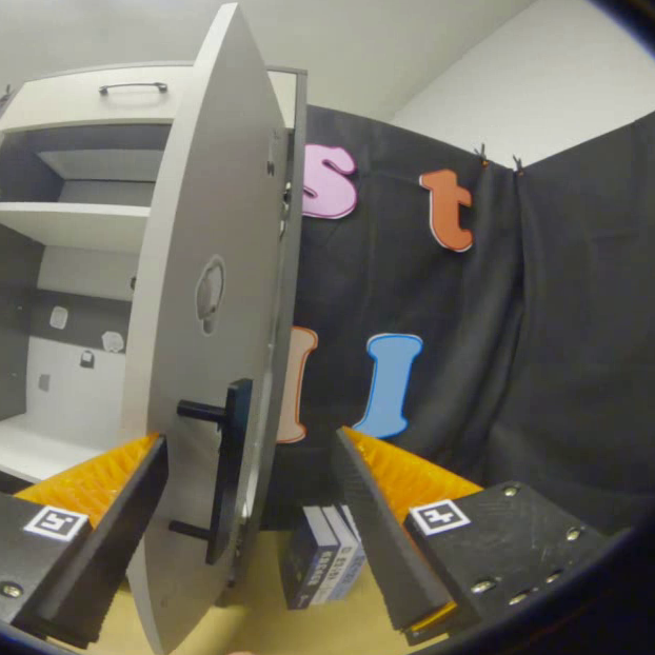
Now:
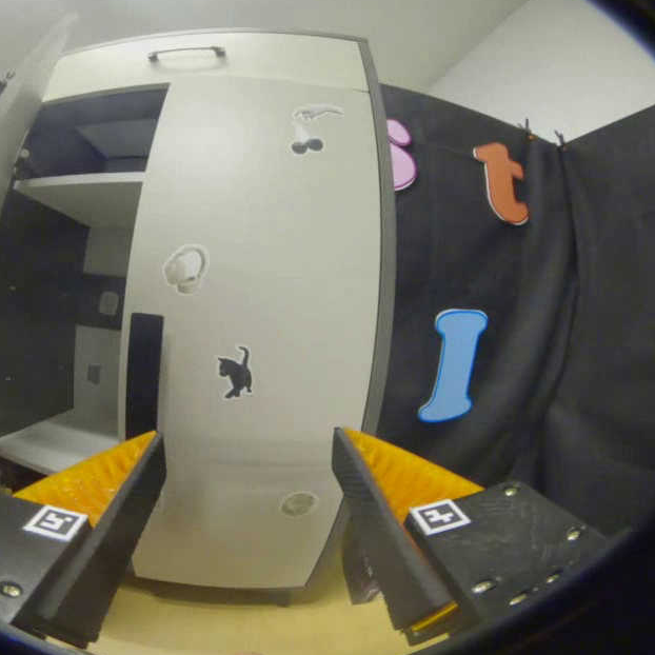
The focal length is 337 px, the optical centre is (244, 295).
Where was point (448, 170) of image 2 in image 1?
[390, 197]
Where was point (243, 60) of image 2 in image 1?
[183, 96]
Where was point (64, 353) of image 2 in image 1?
[17, 361]
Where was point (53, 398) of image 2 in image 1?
[6, 402]
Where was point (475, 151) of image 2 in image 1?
[421, 178]
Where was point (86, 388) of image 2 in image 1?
[37, 394]
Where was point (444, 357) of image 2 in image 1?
[377, 379]
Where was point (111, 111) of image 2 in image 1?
[66, 140]
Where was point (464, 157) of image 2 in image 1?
[410, 184]
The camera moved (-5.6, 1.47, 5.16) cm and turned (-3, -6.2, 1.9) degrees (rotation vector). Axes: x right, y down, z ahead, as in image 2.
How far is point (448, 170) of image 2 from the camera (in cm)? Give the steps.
In image 1: (390, 197)
Lens distortion: too large to triangulate
Estimated depth ≈ 70.8 cm
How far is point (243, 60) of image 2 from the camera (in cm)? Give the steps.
In image 1: (183, 96)
Lens distortion: too large to triangulate
Estimated depth ≈ 38.4 cm
